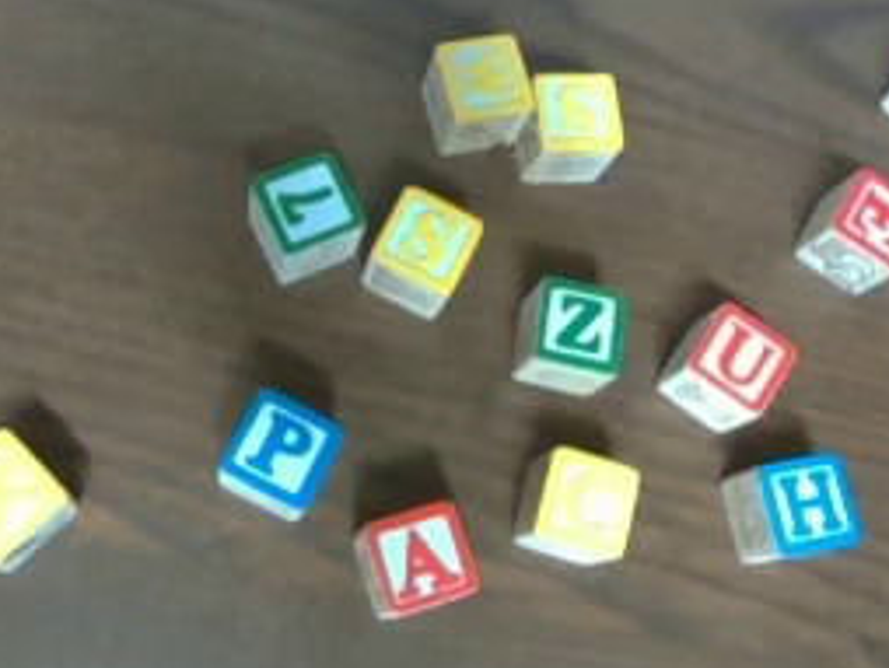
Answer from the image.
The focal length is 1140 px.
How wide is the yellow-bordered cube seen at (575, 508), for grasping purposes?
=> about 1.4 inches
